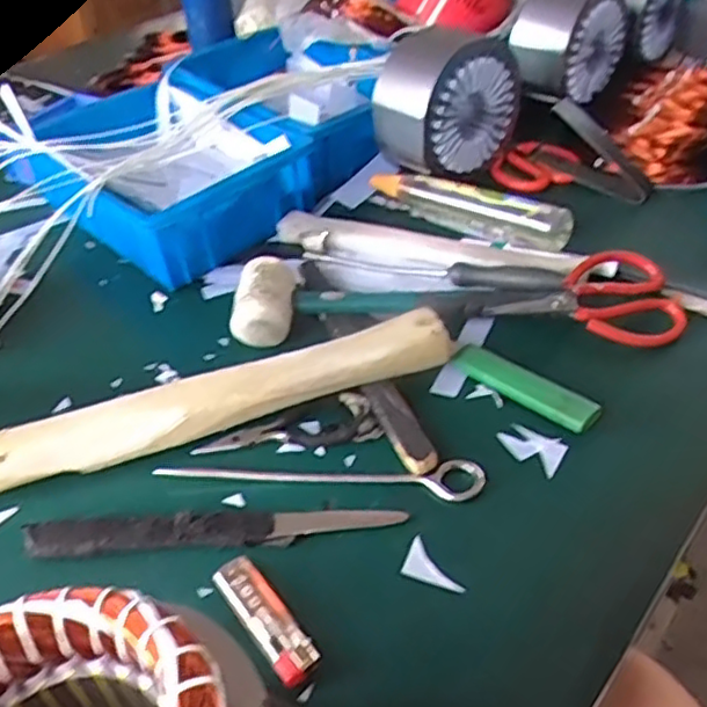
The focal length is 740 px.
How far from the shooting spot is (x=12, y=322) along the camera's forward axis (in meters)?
0.67

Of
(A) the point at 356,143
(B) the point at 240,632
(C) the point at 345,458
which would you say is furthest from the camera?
(A) the point at 356,143

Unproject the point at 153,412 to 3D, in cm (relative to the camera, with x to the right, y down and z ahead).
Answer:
(-14.1, 4.1, 52.1)

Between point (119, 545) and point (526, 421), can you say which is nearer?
point (119, 545)

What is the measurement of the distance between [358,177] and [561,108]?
0.714 feet

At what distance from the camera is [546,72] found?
32.27 inches

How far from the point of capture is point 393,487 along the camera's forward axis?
489 mm

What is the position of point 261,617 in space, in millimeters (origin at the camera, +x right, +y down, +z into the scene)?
(-53, 151, 422)

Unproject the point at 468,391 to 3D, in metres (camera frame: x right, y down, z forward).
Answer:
(0.087, 0.028, 0.554)

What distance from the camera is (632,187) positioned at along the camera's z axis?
0.73m

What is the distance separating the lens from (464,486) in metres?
0.49

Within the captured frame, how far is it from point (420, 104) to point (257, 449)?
0.36m

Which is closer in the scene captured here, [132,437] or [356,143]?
[132,437]

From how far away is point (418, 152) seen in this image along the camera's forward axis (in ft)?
2.37

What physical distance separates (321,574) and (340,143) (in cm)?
46.0

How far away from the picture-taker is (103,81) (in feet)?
3.31

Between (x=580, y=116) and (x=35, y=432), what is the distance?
577 millimetres

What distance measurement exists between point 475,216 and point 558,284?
0.15 m

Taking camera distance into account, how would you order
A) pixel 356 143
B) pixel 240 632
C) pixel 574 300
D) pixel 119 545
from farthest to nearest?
pixel 356 143, pixel 574 300, pixel 119 545, pixel 240 632

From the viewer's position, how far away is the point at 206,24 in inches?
35.37

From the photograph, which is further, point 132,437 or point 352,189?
point 352,189

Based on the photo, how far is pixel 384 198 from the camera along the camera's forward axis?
0.77m

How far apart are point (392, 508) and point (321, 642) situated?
0.10m
